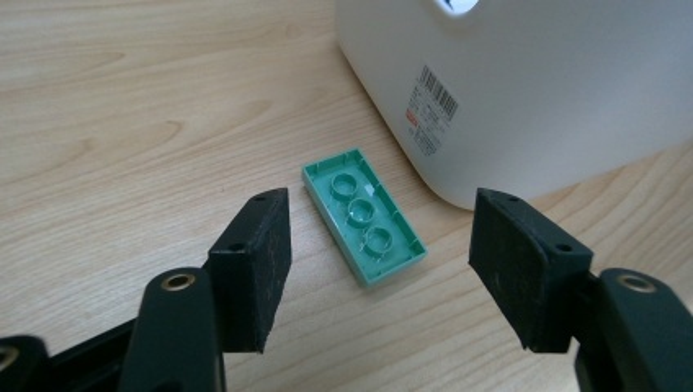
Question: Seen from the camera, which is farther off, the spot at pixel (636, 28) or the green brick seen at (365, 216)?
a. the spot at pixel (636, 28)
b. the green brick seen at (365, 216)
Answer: b. the green brick seen at (365, 216)

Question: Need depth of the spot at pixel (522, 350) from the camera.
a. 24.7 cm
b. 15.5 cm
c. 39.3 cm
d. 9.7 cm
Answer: b. 15.5 cm

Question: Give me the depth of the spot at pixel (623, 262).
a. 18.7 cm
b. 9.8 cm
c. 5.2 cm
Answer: a. 18.7 cm

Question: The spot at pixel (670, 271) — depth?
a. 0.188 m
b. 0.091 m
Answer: a. 0.188 m

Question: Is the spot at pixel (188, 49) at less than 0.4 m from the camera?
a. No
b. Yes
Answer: b. Yes

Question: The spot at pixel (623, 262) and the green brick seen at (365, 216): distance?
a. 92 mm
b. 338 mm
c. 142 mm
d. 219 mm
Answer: c. 142 mm

